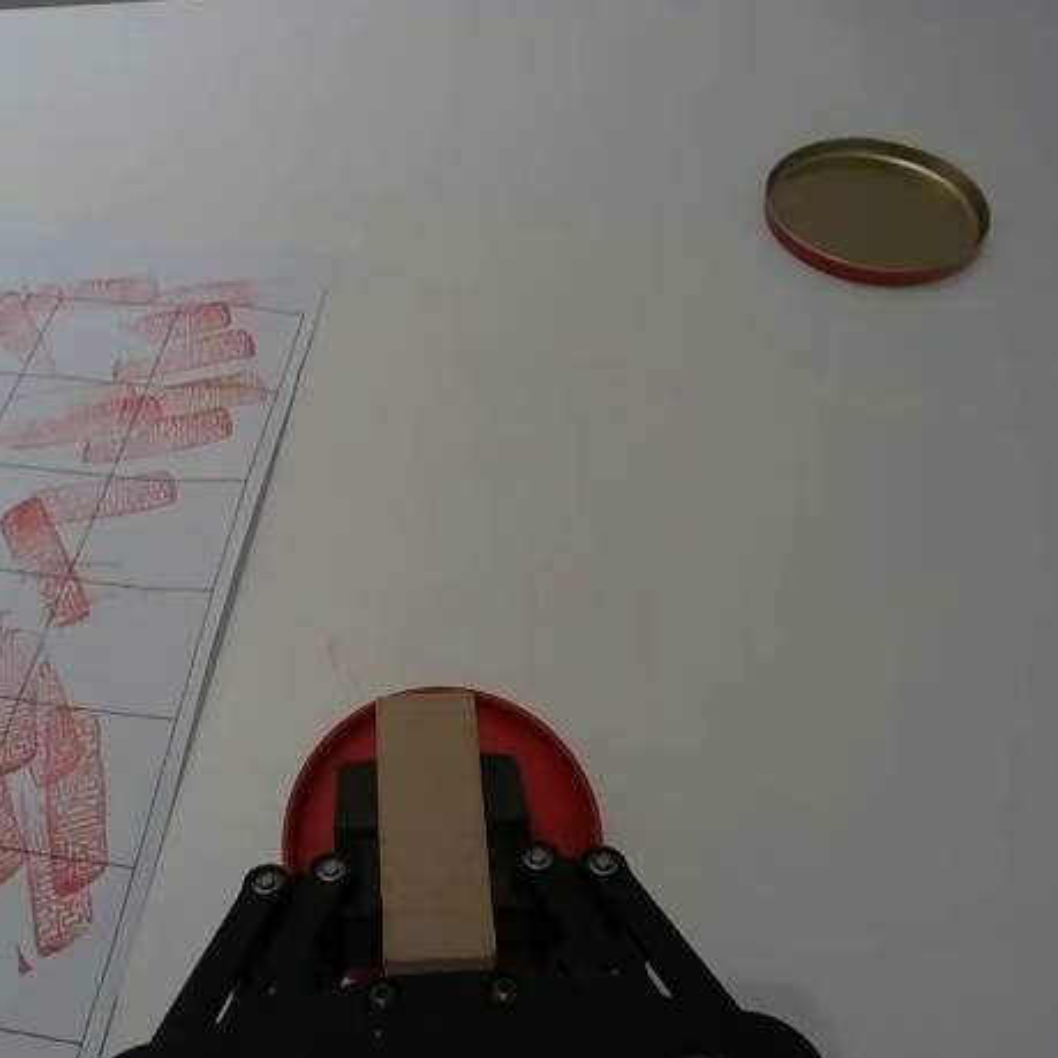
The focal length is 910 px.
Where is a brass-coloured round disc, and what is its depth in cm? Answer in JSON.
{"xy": [879, 208], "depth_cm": 28.3}
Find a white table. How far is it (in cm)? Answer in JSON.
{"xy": [660, 462], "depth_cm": 24.2}
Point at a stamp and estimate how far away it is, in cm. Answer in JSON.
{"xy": [434, 860], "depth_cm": 15.1}
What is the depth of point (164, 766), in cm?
20.2
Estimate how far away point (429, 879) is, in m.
0.149
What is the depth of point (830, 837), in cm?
18.9
